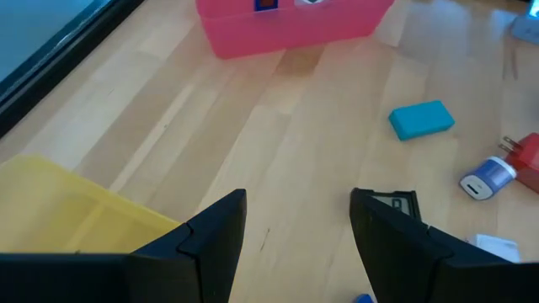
If a robot misplaced the blue block at 422,119 onto the red plug-in block at 523,150's location, which direction in the image fixes it, right or left? Return JSON. -> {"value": "left"}
To get the blue block at 422,119 centred in the shot as soon as possible, should the camera turn left or right? Return JSON. -> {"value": "right"}
